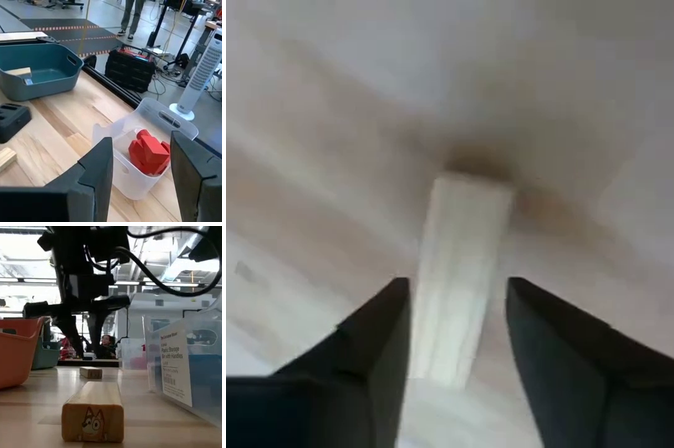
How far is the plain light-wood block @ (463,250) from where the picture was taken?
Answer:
Roughly 13 centimeters from the viewpoint.
